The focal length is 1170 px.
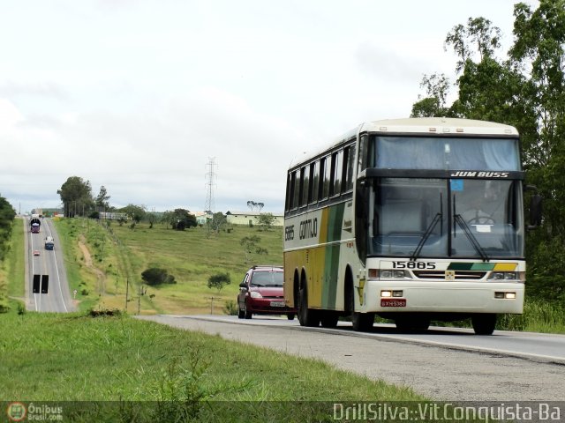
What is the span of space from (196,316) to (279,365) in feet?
81.2

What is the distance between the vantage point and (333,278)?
2364cm

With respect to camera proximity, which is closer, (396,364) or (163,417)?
(163,417)

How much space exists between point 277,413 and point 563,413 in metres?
2.12

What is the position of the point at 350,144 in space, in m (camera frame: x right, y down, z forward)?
(1.30, -1.27, 22.28)

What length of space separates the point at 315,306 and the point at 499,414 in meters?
17.5

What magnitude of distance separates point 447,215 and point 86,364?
8.83 m

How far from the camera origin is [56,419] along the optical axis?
774 centimetres

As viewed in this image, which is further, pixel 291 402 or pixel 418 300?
pixel 418 300

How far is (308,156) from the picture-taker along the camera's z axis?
2709 centimetres

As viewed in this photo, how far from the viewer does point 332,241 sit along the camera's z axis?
2370 centimetres

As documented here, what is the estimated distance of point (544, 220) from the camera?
5444cm

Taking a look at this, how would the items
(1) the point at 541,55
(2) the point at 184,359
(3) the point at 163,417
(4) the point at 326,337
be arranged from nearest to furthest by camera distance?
1. (3) the point at 163,417
2. (2) the point at 184,359
3. (4) the point at 326,337
4. (1) the point at 541,55

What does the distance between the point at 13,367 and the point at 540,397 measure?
6738 millimetres

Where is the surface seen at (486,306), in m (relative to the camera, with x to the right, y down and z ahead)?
(3.58, 1.66, 20.52)

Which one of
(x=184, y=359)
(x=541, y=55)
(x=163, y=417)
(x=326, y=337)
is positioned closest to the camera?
(x=163, y=417)

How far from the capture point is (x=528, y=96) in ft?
180

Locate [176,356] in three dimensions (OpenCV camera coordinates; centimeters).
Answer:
(-118, 161, 1295)

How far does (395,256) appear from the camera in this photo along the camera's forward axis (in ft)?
66.8

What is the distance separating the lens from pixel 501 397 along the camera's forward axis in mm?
9336

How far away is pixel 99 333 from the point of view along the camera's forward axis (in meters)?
18.1

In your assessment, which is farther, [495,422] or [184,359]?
[184,359]

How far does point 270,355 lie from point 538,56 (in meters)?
44.4
